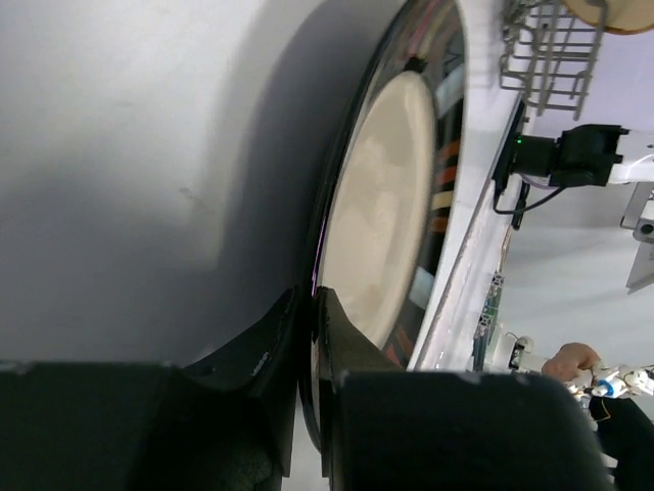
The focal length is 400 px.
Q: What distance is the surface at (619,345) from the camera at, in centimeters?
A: 142.4 cm.
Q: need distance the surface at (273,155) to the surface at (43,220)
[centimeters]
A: 7.4 cm.
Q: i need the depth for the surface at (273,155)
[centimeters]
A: 13.7 cm.
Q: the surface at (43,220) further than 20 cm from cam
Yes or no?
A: No.
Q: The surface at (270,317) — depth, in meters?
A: 0.110 m.
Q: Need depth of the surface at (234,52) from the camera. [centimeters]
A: 11.1 cm.
